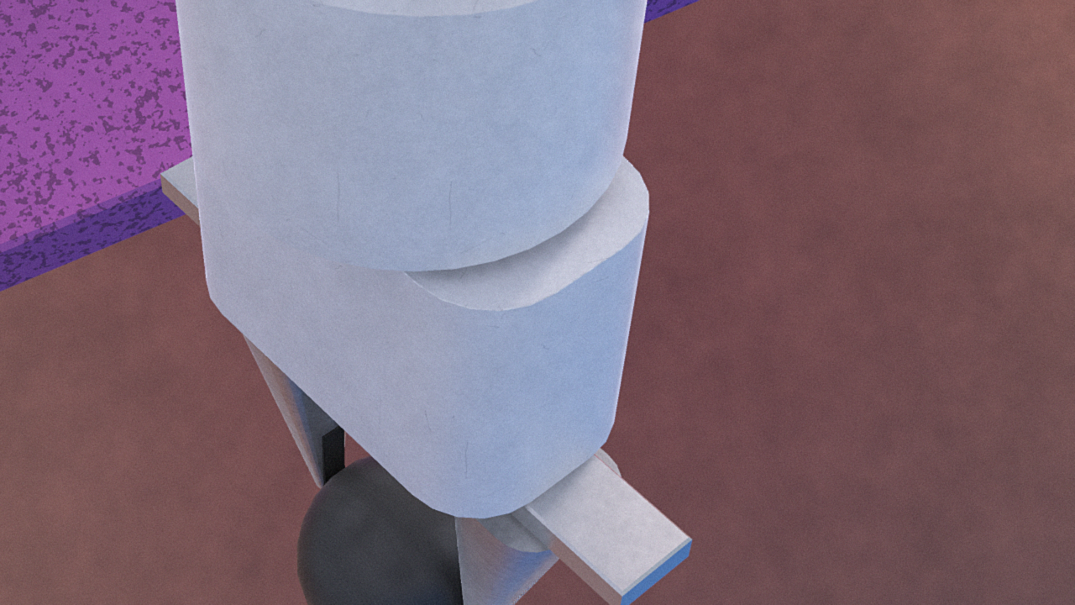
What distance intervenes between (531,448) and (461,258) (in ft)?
0.140

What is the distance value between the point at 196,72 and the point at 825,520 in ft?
3.915

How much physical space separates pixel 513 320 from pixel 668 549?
5.6cm

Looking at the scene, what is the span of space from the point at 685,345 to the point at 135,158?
2.918 ft

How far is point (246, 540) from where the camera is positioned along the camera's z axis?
1.378m

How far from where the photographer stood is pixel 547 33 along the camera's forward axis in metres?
0.218

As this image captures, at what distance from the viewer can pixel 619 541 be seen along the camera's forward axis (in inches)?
11.07

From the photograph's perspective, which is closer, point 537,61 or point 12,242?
point 537,61

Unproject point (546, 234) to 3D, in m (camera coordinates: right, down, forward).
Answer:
(0.001, -0.010, 0.249)

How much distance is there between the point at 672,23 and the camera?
1546 millimetres

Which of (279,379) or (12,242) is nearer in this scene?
(279,379)

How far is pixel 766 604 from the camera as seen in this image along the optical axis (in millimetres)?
1357

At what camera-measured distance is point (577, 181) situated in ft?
0.805

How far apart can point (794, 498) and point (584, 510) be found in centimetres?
112.7

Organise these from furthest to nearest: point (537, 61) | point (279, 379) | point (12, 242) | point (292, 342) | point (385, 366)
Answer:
point (12, 242), point (279, 379), point (292, 342), point (385, 366), point (537, 61)

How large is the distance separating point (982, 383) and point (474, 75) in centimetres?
126.3

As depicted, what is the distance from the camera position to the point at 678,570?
53.84 inches

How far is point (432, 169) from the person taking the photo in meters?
0.229

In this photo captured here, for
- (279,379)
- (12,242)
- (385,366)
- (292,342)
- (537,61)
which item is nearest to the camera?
(537,61)

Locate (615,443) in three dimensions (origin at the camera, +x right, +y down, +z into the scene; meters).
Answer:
(0.063, 0.114, 1.406)

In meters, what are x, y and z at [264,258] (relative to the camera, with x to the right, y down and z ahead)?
(-0.044, -0.007, 0.281)

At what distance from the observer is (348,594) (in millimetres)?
338

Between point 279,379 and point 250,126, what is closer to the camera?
point 250,126
